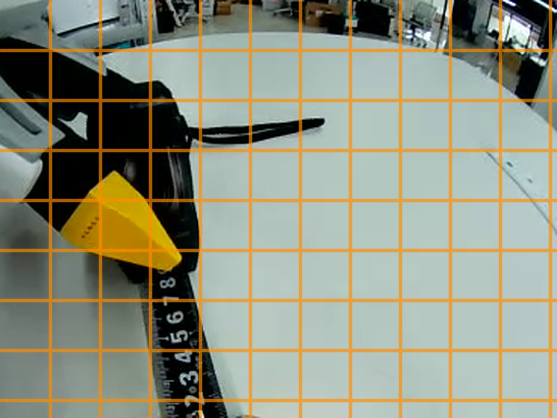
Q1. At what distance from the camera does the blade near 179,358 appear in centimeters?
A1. 11.4 cm.

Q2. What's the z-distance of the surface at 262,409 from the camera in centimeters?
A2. 11.4 cm.

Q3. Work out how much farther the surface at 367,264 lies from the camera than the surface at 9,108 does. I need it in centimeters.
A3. 9.5 cm.

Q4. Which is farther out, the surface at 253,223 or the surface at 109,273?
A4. The surface at 253,223.

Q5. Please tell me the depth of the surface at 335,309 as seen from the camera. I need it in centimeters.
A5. 15.5 cm.

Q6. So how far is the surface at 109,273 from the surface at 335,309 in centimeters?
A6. 12.1 cm.

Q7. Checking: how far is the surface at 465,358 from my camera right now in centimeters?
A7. 14.3 cm.

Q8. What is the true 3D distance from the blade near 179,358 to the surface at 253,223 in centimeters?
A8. 9.5 cm.

